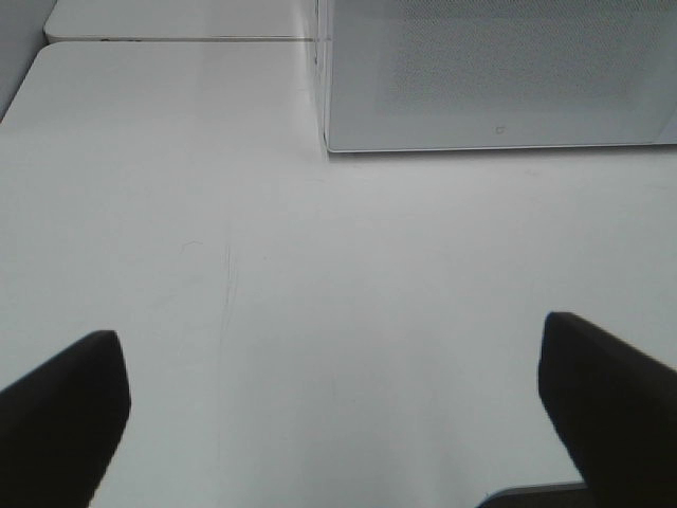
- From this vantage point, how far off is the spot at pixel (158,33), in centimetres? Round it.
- 68 cm
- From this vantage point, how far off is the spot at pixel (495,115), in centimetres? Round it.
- 50 cm
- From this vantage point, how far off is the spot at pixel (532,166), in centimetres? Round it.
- 53 cm
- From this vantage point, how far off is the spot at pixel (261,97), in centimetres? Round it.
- 60 cm
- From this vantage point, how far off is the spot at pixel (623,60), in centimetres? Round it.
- 47 cm
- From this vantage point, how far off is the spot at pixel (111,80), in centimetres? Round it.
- 61 cm
